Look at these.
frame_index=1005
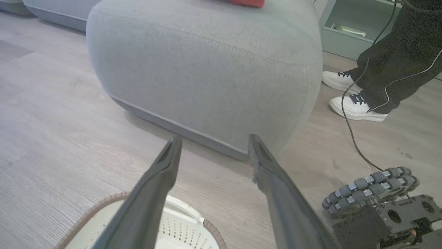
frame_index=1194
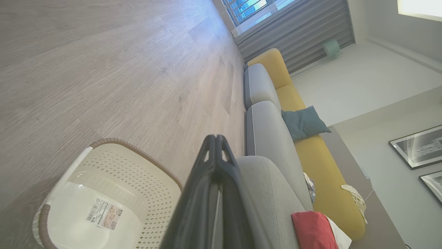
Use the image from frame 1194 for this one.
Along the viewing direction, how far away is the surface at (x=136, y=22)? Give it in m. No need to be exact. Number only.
0.86

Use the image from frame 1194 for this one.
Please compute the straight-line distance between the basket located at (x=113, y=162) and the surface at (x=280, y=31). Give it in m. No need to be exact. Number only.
3.79

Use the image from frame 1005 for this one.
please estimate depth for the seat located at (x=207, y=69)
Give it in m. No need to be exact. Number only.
0.31

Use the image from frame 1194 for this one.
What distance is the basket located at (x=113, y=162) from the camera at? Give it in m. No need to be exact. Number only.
0.41

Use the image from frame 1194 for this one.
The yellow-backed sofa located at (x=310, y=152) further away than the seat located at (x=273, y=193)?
yes

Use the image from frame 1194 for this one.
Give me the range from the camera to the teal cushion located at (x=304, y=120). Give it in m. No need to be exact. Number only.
1.97

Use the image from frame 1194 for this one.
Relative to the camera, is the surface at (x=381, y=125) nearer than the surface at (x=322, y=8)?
yes

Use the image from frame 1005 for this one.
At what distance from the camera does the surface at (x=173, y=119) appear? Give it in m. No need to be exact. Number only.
0.43

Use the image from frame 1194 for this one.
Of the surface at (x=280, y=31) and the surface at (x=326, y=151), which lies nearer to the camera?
surface at (x=326, y=151)

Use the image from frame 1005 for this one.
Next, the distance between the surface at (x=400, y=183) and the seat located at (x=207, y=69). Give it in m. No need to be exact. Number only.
0.42

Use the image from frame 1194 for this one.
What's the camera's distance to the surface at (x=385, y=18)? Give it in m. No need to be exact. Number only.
2.72

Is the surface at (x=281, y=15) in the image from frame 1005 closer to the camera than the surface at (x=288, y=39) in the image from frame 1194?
yes

